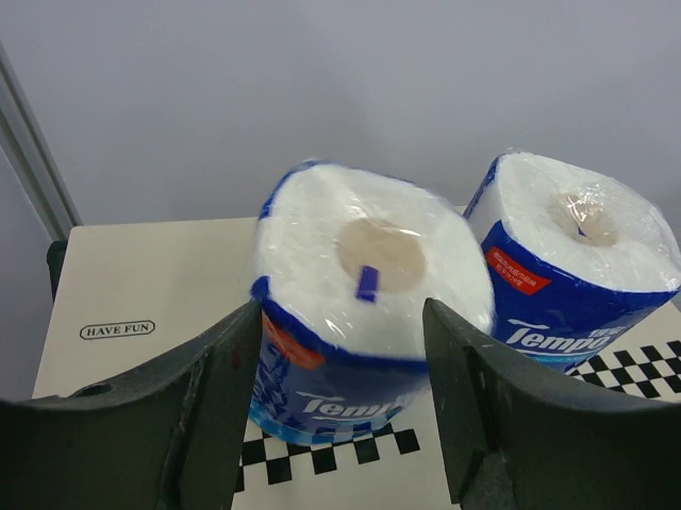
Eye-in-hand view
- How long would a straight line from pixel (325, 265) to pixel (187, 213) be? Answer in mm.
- They're about 455mm apart.
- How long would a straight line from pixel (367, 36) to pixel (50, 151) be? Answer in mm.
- They're about 385mm apart.
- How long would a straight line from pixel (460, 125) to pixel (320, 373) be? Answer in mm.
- They're about 425mm apart.
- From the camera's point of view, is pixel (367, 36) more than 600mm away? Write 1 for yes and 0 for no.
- 0
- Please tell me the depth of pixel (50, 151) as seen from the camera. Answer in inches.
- Looks like 18.9in.
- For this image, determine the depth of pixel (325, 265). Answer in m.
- 0.162m.
